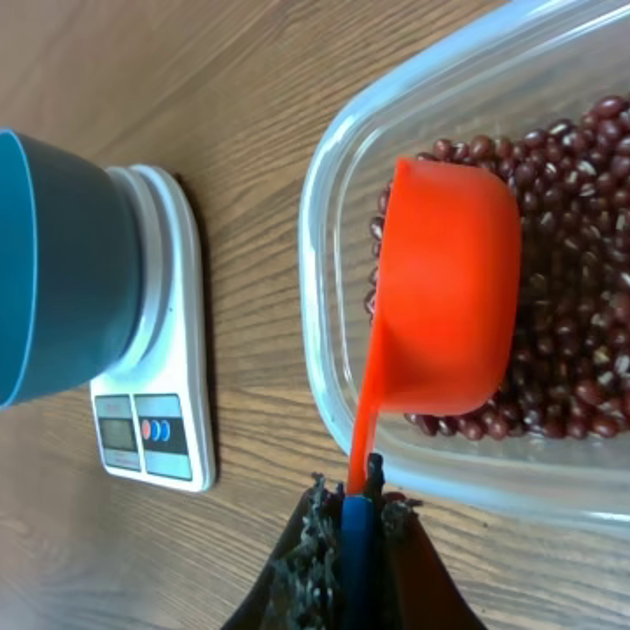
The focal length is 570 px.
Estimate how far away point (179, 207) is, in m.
0.360
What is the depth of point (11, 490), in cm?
68.4
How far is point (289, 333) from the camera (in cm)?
30.8
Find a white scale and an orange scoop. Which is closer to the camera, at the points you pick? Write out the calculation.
White scale: pixel (149, 392), depth ≈ 37.6 cm
Orange scoop: pixel (443, 317), depth ≈ 11.8 cm
Compare the depths: 11.8 < 37.6
Closer: orange scoop
